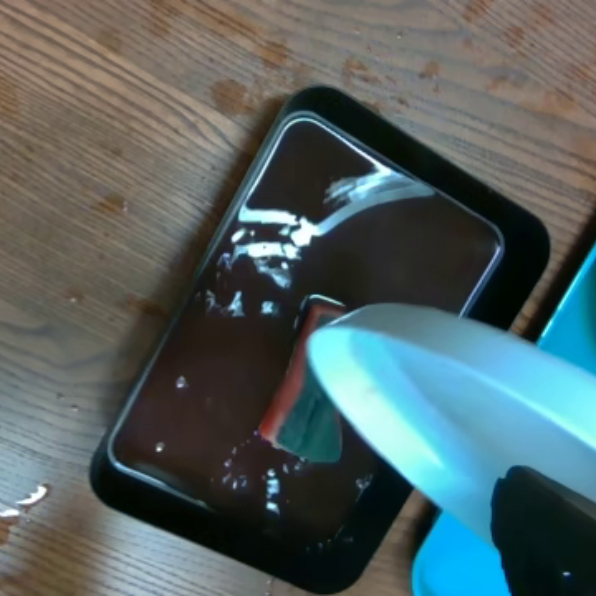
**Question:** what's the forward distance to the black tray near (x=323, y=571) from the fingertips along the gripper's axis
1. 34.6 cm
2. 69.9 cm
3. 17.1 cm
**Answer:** 3

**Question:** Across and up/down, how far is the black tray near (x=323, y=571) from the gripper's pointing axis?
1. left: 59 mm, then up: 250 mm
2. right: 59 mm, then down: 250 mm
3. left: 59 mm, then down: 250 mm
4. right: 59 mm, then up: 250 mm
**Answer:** 2

